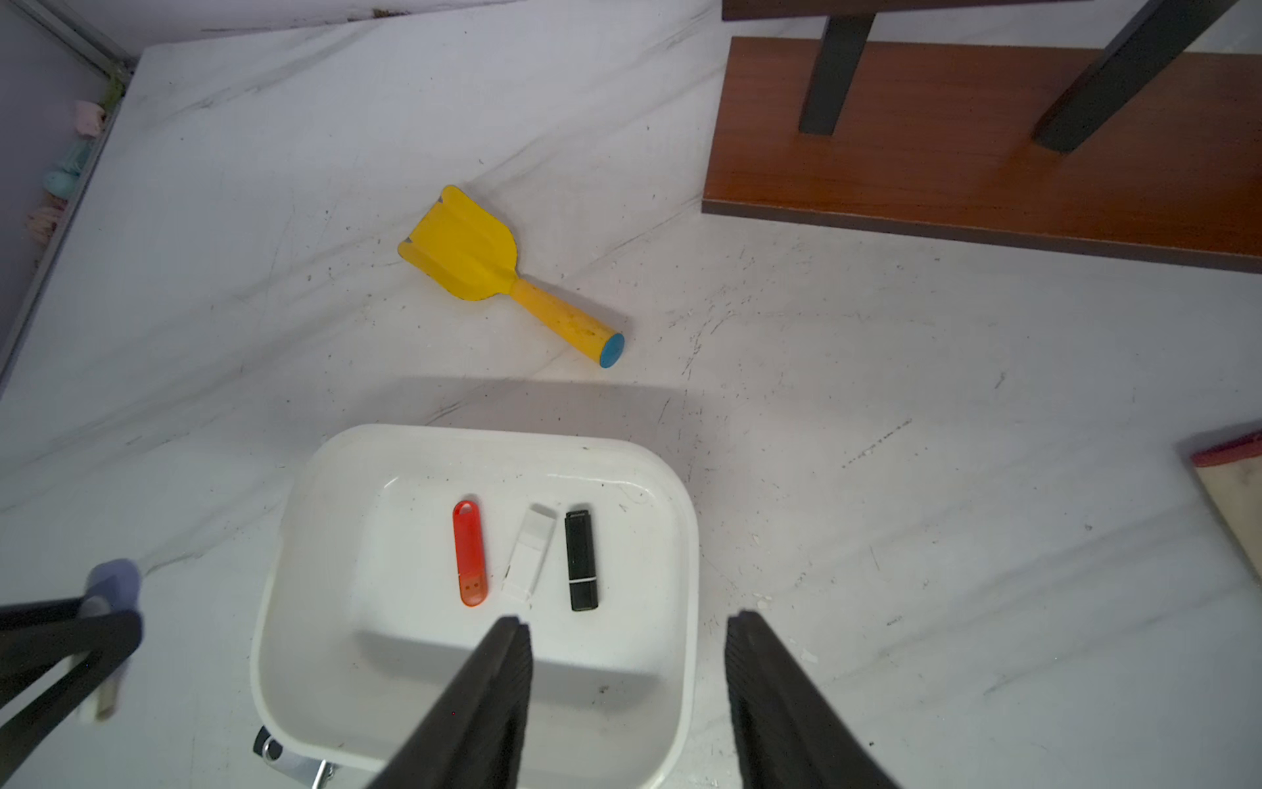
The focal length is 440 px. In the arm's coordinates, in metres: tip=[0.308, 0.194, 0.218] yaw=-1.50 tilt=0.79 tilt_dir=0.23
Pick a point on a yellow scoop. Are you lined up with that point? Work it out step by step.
Yellow scoop: at (462, 248)
Where the gripper would land if it went straight down: (674, 575)
Offset right in the image: about -0.166 m
Offset up in the image: about 0.231 m
Image right, in the arm's axes = (cos(yaw), sin(yaw)) = (cos(-1.50), sin(-1.50)) = (0.071, -0.997)
Image up, in the arm's axes = (-sin(yaw), cos(yaw)) = (0.997, 0.071)
Move = offset right * image right + offset up * image up = -0.166 * (0.071, -0.997) + 0.231 * (0.997, 0.071) = (0.219, 0.182) m
Target = tip + move = (0.308, 0.194) + (0.219, 0.182) = (0.527, 0.376) m
Distance to move = sqrt(0.219^2 + 0.182^2) = 0.285 m
Lined up (within 0.02 m)? 0.285 >= 0.02, so no
